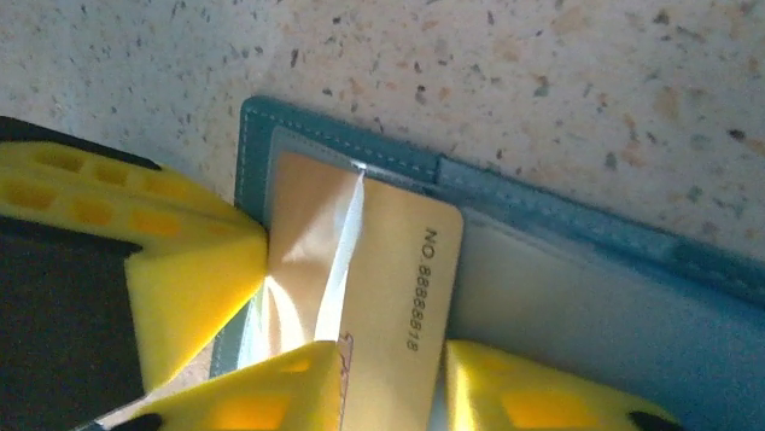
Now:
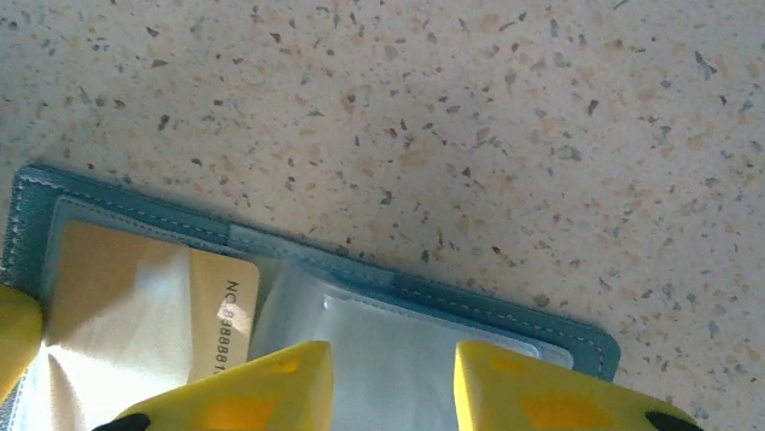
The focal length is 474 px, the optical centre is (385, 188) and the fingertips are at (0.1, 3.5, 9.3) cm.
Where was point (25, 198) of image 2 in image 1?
[250, 130]
